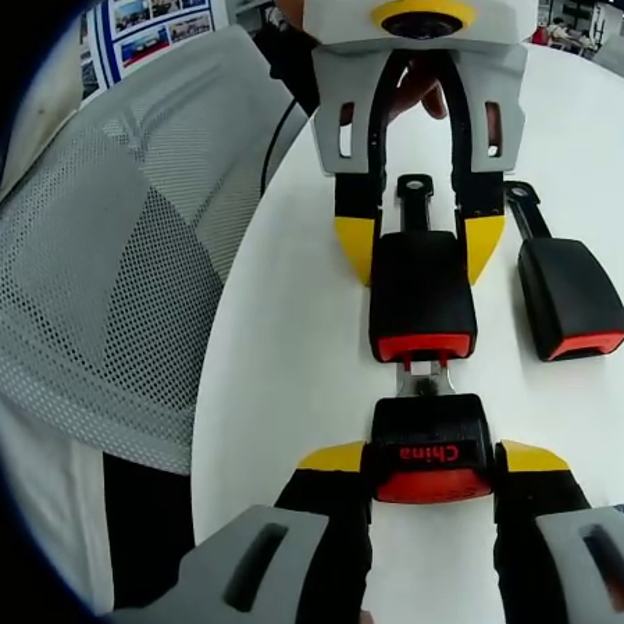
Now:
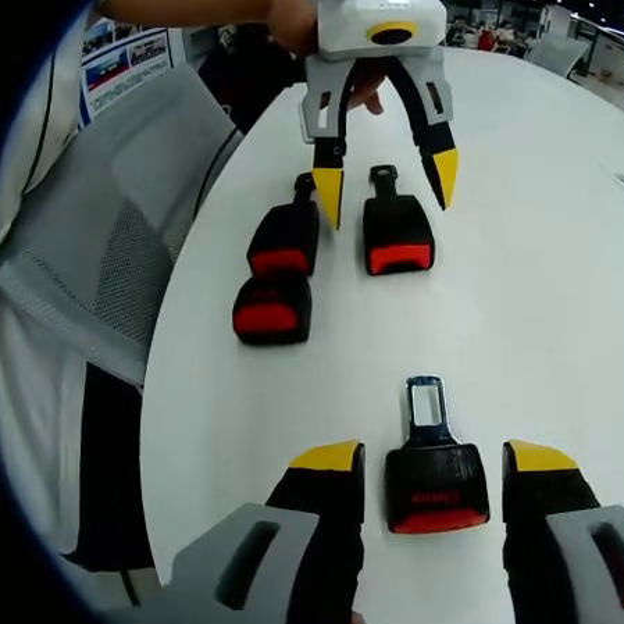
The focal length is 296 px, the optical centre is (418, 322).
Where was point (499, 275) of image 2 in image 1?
out of view
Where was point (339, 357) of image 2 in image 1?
hidden
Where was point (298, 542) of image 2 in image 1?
on the gripper
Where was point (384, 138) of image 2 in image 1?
hidden
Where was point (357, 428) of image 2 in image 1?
hidden
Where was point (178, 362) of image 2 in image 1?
[249, 456]
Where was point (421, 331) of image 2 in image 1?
[609, 435]
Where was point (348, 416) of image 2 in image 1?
hidden
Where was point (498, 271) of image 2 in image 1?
out of view
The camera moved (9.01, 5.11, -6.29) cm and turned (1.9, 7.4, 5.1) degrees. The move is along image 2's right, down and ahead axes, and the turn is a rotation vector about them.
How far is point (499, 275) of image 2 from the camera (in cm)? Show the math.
Same point in image 1: out of view, so can't triangulate
Depth ≈ 23.6 cm
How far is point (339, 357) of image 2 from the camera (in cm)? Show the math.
Same point in image 1: hidden, so can't triangulate
Depth ≈ 18.7 cm
